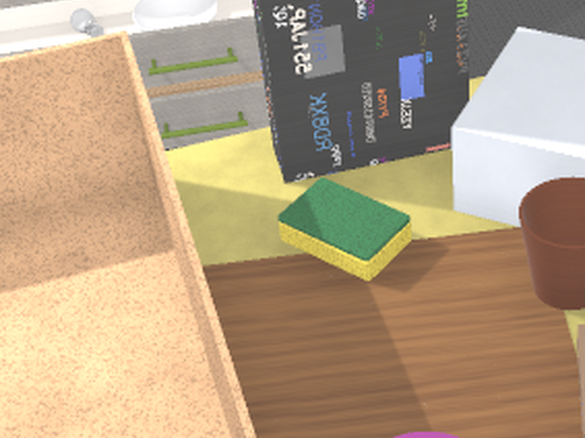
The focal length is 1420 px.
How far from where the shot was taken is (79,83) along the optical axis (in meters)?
1.311

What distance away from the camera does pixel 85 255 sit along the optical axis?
1327mm

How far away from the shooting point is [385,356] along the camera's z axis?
3.915ft

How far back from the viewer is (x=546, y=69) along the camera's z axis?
1.309 meters

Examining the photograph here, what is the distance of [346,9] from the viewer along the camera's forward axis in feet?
4.157
